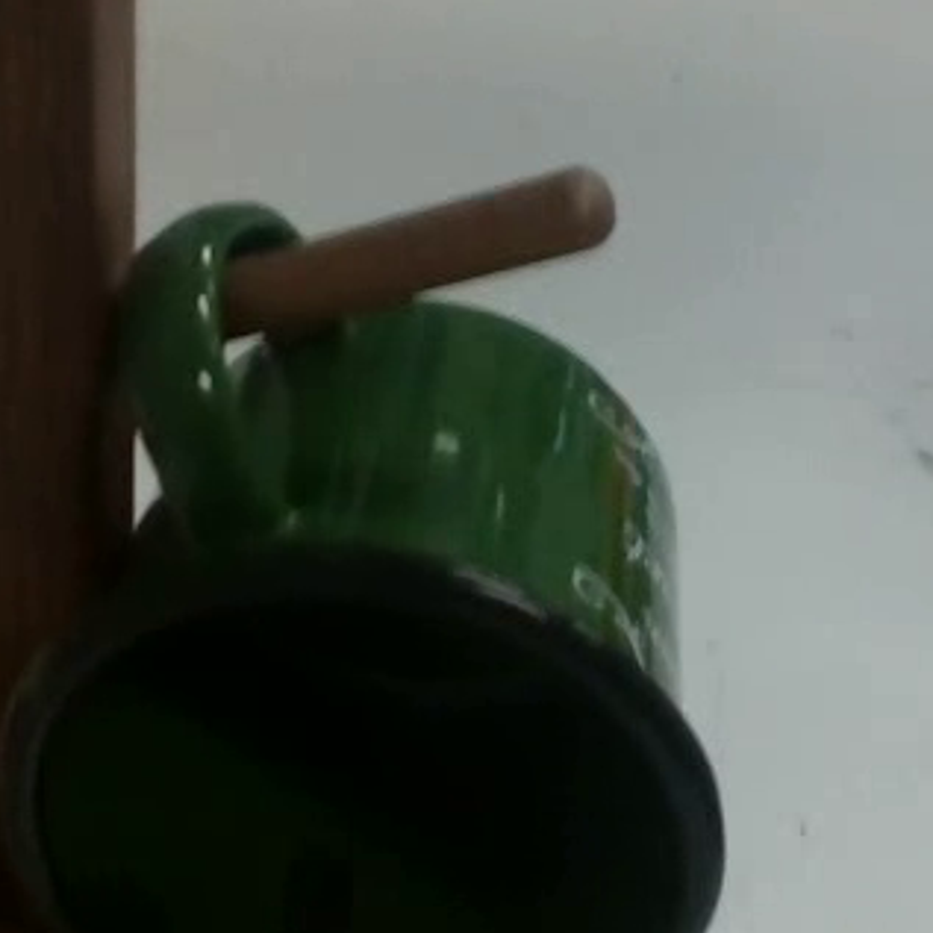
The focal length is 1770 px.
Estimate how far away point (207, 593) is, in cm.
21.0
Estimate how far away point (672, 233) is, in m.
0.52
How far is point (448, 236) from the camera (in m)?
0.21
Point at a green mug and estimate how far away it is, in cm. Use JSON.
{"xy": [378, 651], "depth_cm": 30.6}
